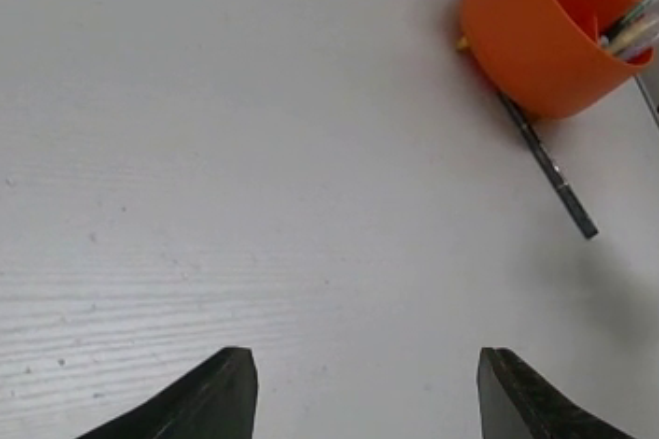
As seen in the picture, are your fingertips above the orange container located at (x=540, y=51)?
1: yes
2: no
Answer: 2
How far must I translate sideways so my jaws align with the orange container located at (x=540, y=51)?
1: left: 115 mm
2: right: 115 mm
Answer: 2
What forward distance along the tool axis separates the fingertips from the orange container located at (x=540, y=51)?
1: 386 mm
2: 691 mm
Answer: 1
